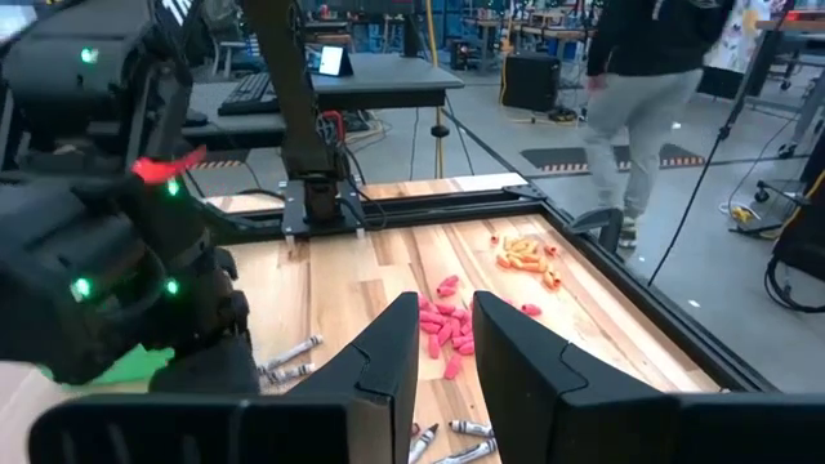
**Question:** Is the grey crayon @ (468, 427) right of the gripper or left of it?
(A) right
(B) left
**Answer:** (A) right

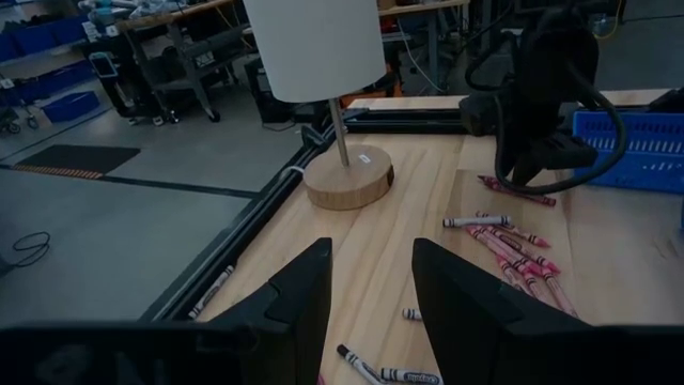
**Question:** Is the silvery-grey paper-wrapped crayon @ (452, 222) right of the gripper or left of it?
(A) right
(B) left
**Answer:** (A) right

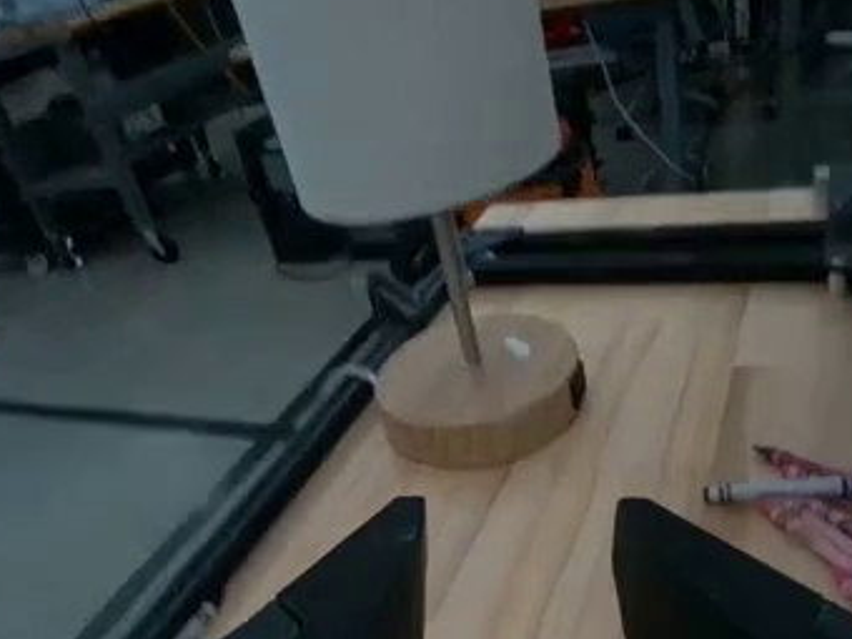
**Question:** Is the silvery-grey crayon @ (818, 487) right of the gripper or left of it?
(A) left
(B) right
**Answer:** (B) right

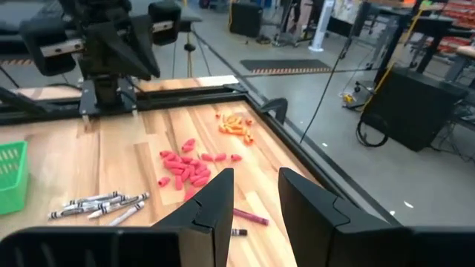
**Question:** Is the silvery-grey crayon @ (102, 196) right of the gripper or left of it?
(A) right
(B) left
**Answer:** (B) left

